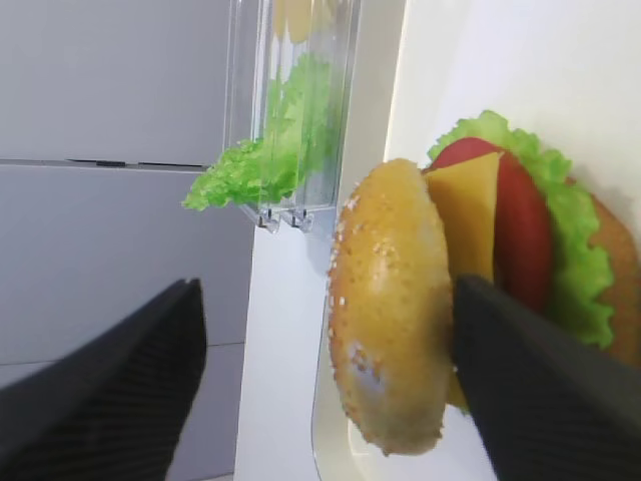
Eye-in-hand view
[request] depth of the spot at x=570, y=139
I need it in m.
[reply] 0.179 m
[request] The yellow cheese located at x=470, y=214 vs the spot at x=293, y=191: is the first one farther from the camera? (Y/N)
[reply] N
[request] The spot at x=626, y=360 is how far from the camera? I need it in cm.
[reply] 14.6 cm
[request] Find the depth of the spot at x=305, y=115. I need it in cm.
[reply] 30.8 cm
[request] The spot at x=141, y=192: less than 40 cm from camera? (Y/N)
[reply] N
